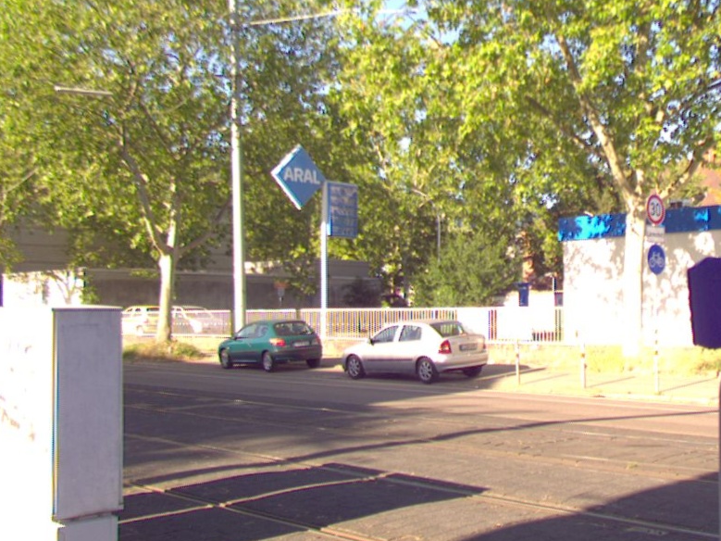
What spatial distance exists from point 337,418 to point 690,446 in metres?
5.11

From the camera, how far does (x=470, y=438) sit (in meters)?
9.96

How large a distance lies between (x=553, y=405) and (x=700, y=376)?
5.28m

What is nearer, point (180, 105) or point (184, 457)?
point (184, 457)

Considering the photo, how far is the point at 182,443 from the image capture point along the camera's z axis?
10.3 metres

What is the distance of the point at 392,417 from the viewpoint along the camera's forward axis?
12.4m

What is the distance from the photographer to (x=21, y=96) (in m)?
32.4

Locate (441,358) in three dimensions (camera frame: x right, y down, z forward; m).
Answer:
(1.87, 1.95, 20.91)

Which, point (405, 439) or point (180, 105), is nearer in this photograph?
point (405, 439)

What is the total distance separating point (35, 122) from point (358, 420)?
21.5 m

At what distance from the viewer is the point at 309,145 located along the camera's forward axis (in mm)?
35519

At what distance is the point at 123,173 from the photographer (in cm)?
3674

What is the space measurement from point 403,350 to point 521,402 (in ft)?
20.7

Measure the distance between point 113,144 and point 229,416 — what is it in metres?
26.5

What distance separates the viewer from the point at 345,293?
58.1 meters

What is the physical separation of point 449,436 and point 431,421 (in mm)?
1874

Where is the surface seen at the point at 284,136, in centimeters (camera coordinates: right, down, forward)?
(-246, -447, 3284)

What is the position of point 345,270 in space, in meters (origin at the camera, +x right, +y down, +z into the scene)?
(-0.71, -0.03, 58.82)

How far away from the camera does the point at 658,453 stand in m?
8.51

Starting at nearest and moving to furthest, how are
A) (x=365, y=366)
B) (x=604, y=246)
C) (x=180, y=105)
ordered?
(x=365, y=366) → (x=604, y=246) → (x=180, y=105)

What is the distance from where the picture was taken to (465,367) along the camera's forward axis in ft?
69.1

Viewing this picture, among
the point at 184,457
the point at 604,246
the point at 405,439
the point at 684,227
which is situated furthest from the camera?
the point at 604,246

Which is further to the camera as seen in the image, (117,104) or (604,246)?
(117,104)
